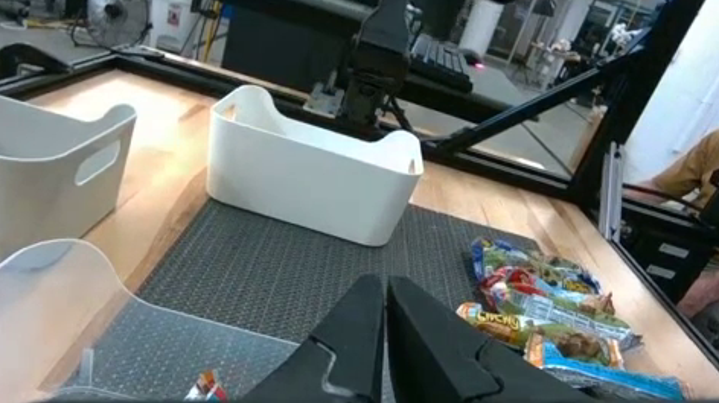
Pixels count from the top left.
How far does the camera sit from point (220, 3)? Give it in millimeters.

Maybe 1083 mm.

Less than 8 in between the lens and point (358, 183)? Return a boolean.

false

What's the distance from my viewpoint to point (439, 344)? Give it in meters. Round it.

0.07 m, roughly.

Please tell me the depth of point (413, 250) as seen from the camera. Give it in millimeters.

It's about 496 mm away.

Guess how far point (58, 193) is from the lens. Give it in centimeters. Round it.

Roughly 30 cm.

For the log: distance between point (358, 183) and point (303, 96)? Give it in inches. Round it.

approx 16 in

